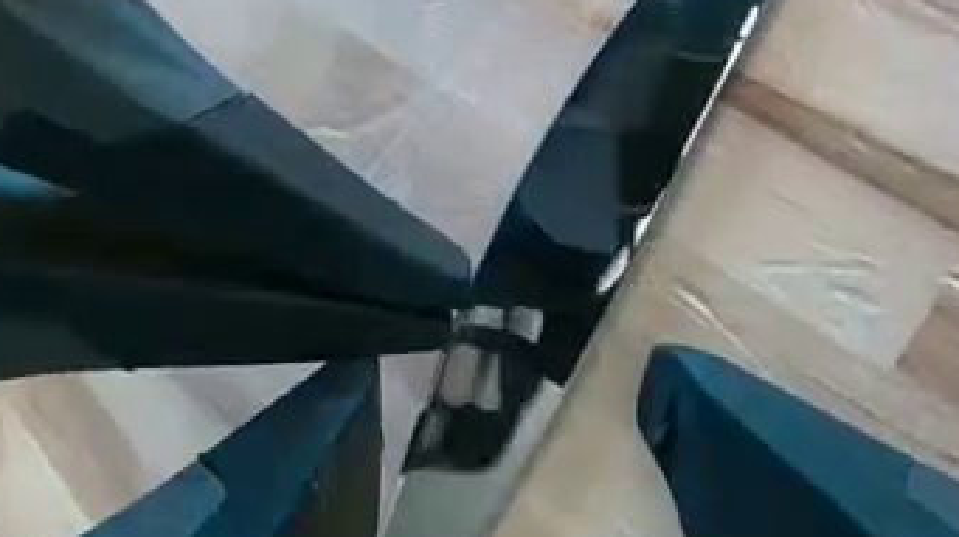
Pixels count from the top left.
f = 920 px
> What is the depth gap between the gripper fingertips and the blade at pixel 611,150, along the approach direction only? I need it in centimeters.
Around 1.3 centimeters.
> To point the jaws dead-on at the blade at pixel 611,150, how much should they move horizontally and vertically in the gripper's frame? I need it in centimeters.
0.8 centimeters to the right / 2.6 centimeters up.
